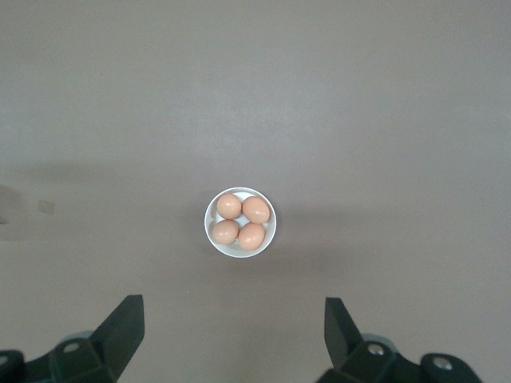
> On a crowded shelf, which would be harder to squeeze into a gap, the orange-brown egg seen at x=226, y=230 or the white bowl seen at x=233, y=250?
the white bowl
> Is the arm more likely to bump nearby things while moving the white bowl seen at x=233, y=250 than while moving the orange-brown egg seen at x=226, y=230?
yes
